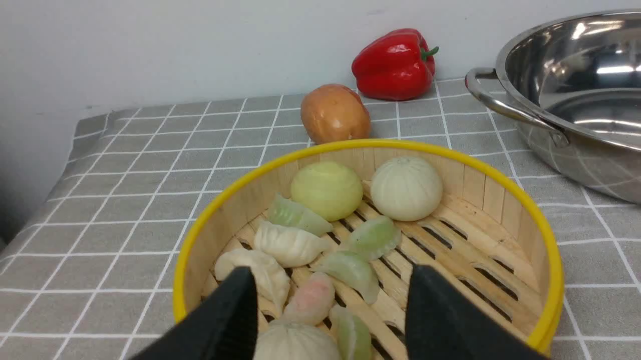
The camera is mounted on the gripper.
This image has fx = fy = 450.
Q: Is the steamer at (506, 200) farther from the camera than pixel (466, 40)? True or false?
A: False.
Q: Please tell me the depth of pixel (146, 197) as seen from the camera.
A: Approximately 41.0 centimetres.
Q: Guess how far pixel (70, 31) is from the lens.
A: Approximately 53.3 centimetres.
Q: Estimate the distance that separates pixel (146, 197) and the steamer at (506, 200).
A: Approximately 30.1 centimetres.
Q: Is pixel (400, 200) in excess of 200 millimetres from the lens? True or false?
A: True.
